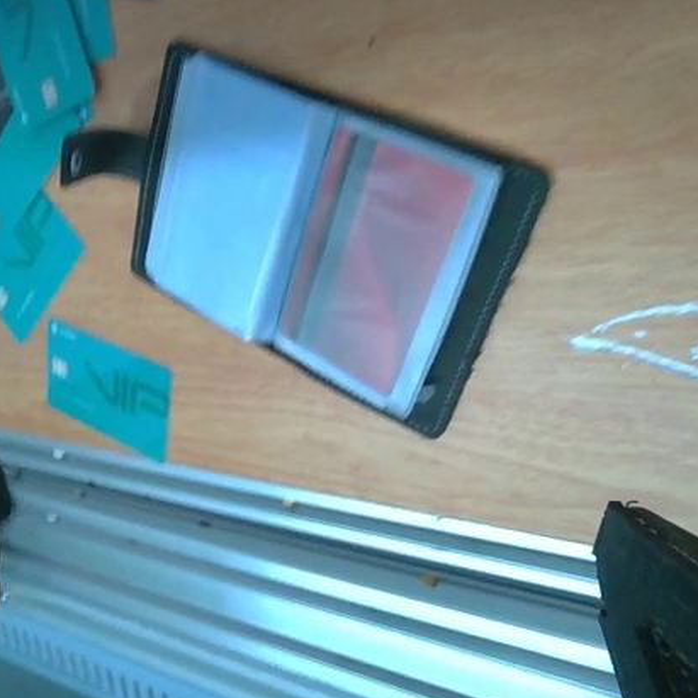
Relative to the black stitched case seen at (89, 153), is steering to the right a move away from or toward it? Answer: Away from.
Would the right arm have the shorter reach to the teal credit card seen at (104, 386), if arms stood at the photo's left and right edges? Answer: No.
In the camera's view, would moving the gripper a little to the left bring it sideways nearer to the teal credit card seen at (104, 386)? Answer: Yes.
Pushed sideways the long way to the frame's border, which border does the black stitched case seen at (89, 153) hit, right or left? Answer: Right.
